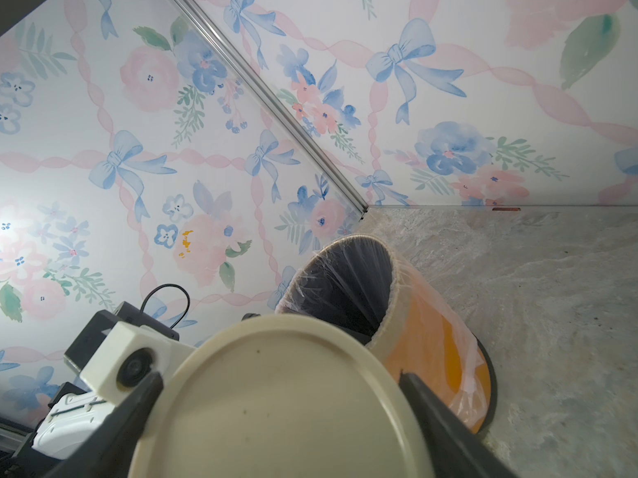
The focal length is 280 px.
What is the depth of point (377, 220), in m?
0.867
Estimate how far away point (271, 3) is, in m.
0.579
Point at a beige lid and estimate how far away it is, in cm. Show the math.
Location: (280, 401)
Opposite edges: (159, 397), (403, 395)
Apparent span = sqrt((403 - 159)^2 + (397 - 395)^2) = 244 px
Actual span ≈ 7.3 cm
Depth = focal length * actual span / apparent span = 280 * 7.3 / 244 = 8.4 cm
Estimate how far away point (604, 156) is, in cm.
41.9
